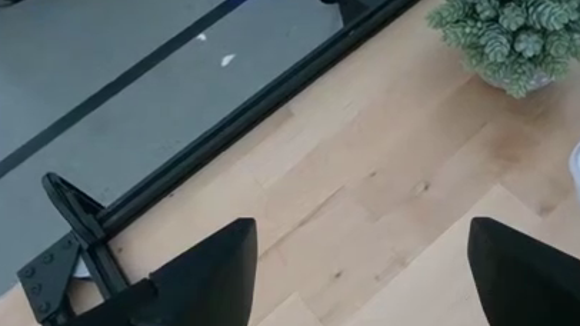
What distance is there between the surface at [259, 27] and the surface at [400, 9]? -> 130.3 cm
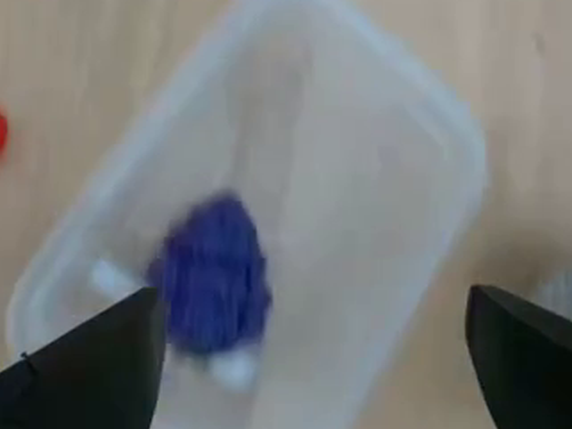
What distance is there between the surface at [437, 212] and the surface at [337, 260]? -> 6.0 cm
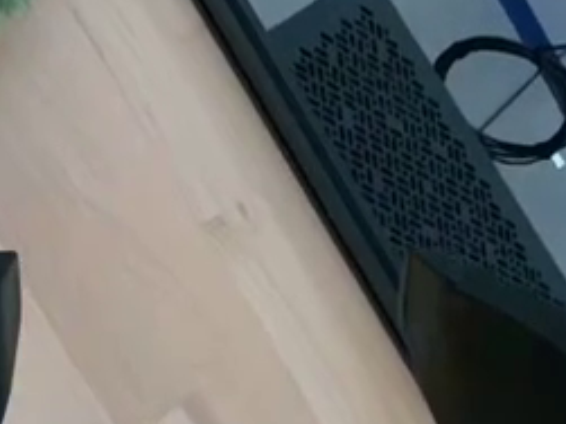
What distance is there between the surface at [535, 50] and the surface at [219, 147]? -> 114.2 cm
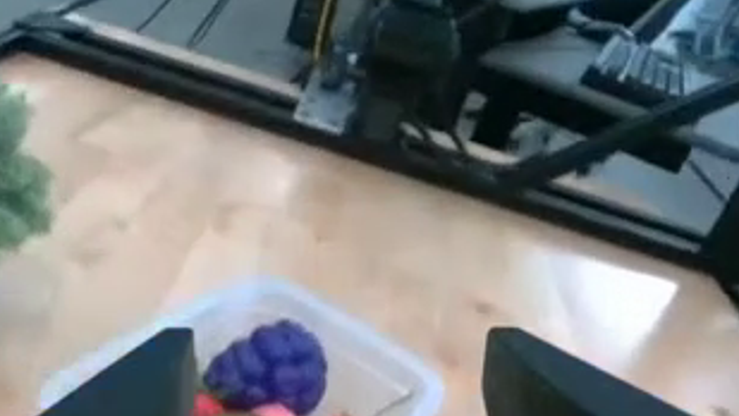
What distance is there between the surface at [271, 161] and the surface at [536, 56]? -> 66.1 cm
